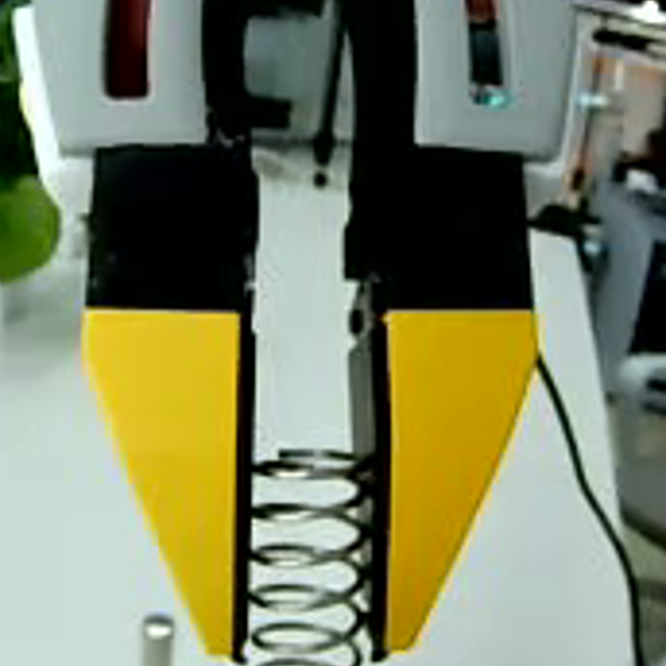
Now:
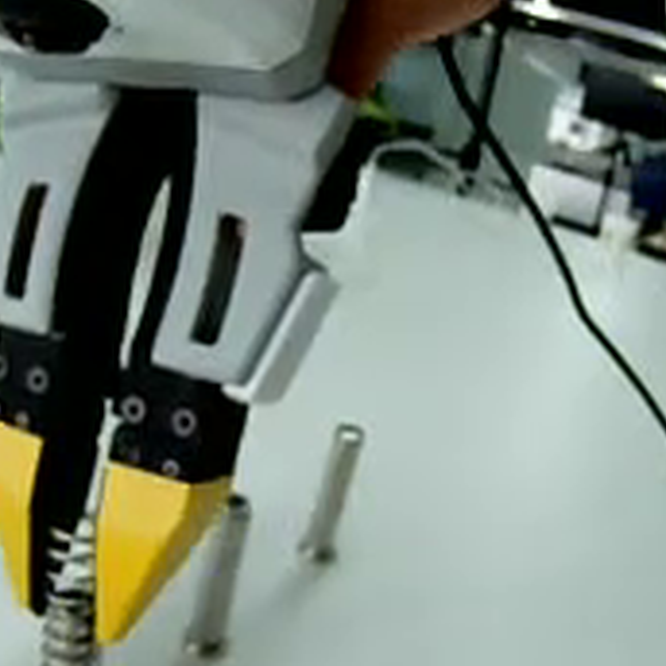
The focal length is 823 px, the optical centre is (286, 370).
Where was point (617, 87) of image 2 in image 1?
hidden
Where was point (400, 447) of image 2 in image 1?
hidden
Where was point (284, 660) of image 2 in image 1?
out of view
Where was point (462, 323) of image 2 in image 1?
[317, 359]
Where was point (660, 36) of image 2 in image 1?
out of view
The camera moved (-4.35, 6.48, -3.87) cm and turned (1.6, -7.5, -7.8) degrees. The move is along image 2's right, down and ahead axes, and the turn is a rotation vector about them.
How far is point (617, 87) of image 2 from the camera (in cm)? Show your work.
Same point in image 1: hidden, so can't triangulate
Estimated depth ≈ 411.3 cm
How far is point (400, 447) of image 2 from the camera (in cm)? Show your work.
Same point in image 1: hidden, so can't triangulate
Estimated depth ≈ 46.2 cm
